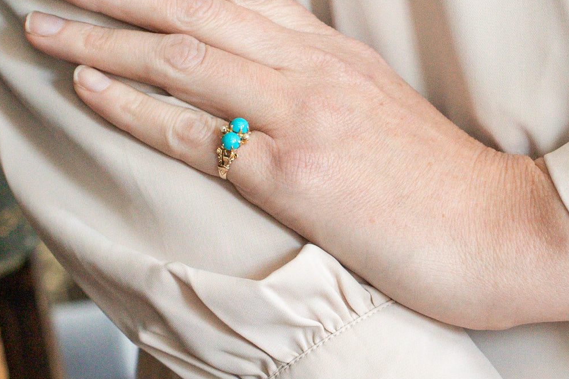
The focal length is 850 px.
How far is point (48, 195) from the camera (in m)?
0.255
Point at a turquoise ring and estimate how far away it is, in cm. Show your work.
Pixel: (231, 144)
Opposite edges: (219, 175), (241, 117)
Apparent span = √((241 − 219)² + (175 − 117)²) = 62 px
True span ≈ 1.7 cm
Distance = focal length × true span / apparent span = 850 × 1.7 / 62 = 23.3 cm
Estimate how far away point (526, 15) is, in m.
0.235
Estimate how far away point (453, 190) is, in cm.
23.0
